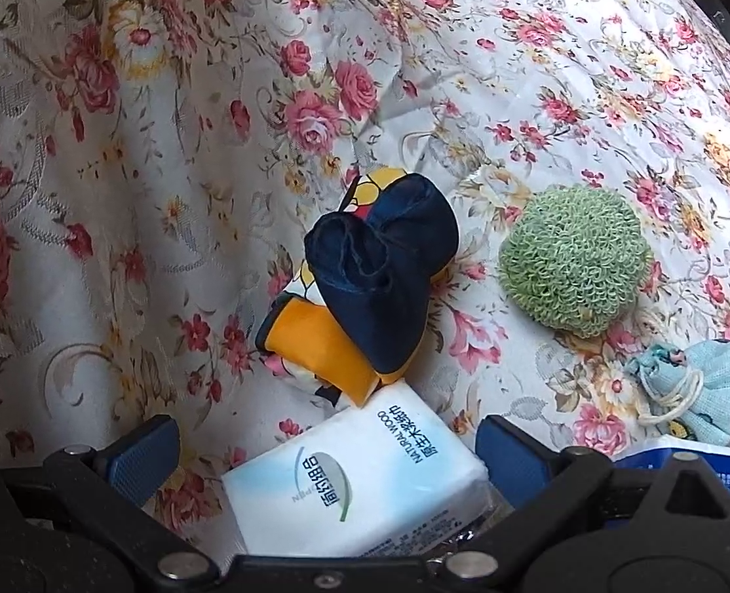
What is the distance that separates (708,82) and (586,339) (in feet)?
0.929

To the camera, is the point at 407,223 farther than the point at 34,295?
Yes

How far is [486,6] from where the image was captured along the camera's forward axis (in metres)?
0.297

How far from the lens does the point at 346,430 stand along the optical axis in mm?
144

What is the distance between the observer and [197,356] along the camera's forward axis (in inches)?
6.07

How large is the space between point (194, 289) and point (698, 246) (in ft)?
0.832

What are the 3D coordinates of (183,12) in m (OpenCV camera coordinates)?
(-0.062, -0.100, 0.142)

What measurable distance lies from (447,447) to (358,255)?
0.061m

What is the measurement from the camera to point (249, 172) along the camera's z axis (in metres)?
0.173

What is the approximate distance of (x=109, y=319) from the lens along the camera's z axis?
0.385 feet

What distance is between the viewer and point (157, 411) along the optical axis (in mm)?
142

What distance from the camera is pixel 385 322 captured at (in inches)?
5.71

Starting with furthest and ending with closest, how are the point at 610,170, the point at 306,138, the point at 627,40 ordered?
the point at 627,40 → the point at 610,170 → the point at 306,138

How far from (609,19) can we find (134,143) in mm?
356

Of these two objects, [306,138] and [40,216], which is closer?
[40,216]

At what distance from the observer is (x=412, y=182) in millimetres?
173

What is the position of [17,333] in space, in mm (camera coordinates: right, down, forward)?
(-81, 8, 93)
